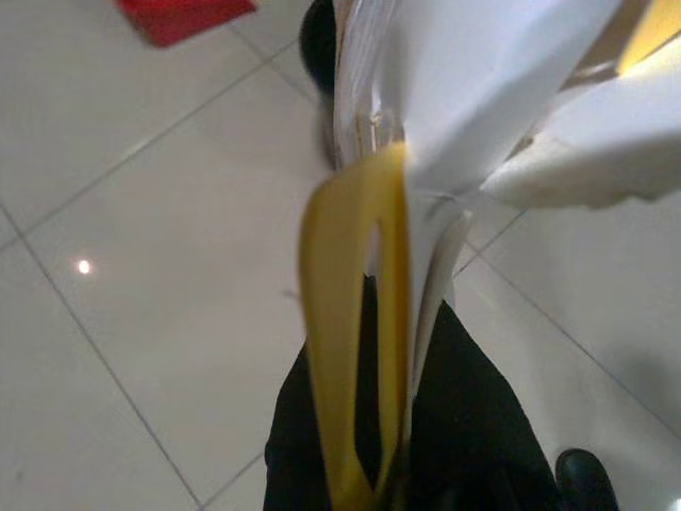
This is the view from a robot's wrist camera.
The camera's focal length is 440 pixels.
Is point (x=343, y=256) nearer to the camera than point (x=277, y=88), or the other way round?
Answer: point (x=343, y=256)
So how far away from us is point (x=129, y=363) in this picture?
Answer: 65.3 cm
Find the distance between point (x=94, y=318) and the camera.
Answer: 68.1 cm
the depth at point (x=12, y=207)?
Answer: 77.4 cm
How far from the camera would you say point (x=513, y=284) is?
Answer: 65.3 cm
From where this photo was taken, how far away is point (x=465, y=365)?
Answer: 6.8 cm
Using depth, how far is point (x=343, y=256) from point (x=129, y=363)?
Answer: 68.7 cm
